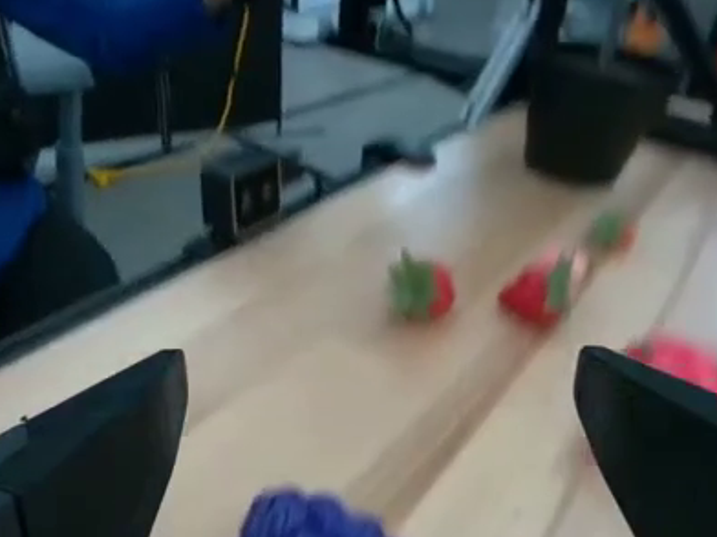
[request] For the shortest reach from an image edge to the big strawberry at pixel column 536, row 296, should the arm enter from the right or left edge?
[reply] Right.
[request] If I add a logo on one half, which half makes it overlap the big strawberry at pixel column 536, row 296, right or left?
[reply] Right.
